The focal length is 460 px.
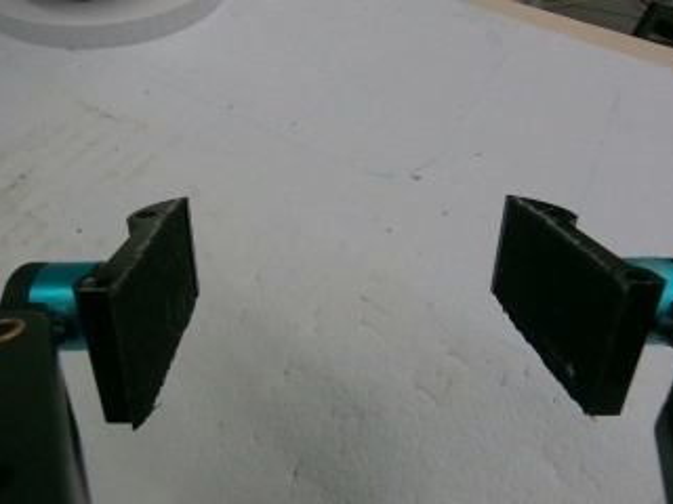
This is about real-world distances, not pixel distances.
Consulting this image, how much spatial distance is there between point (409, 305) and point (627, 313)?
10.8 cm

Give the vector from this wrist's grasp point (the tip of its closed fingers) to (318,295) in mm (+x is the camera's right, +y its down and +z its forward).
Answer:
(-9, 11, 69)

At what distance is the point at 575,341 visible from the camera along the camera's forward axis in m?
0.087

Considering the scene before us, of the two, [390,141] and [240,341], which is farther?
[390,141]

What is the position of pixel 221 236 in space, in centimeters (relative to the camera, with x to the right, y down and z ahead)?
(-5.0, -0.7, 19.6)

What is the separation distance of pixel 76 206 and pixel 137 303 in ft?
0.488

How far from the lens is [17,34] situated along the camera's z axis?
0.275 m

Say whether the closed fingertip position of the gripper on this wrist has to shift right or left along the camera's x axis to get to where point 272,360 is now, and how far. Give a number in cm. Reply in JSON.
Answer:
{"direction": "left", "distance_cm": 2.5}

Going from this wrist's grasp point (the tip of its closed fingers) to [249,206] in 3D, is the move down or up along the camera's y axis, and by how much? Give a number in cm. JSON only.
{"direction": "up", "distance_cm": 2.7}

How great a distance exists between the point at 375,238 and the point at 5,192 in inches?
6.74

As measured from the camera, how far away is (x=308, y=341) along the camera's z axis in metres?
0.169

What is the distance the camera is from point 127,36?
0.278 metres

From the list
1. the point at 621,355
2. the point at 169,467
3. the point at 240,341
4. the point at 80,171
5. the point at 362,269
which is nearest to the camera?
the point at 621,355

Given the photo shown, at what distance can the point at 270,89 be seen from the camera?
0.861 feet

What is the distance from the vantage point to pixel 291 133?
240 mm

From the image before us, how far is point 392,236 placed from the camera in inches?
7.99

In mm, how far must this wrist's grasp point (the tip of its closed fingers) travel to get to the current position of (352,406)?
63

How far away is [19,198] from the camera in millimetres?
199

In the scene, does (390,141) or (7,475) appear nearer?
(7,475)

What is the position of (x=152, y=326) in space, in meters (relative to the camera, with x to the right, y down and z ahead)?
(-0.035, 0.014, 0.084)

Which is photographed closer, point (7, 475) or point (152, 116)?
point (7, 475)

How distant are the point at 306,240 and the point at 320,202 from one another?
0.077 ft

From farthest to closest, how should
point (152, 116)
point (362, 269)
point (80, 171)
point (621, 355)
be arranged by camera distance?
point (152, 116) > point (80, 171) > point (362, 269) > point (621, 355)

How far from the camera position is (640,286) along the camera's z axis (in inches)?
2.97

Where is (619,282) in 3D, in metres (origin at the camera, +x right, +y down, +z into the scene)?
(0.046, 0.005, 0.077)

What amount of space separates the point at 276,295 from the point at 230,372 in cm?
3.6

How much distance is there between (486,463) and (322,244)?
0.101 metres
